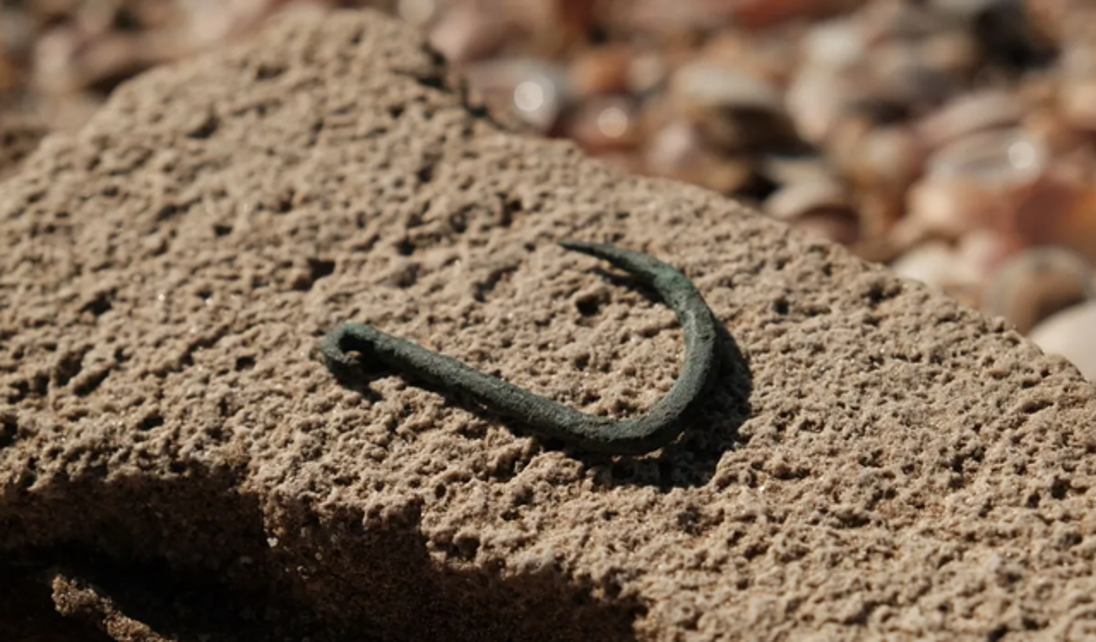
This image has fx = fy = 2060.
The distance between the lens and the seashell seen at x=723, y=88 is 0.337 m.
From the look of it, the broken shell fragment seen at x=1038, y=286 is 0.272 m from the camera.
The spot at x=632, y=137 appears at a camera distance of 0.347 m.
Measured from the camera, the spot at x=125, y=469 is 0.198 m away.
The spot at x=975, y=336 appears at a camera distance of 0.200 m.
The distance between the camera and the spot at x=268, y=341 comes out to 0.205 m.
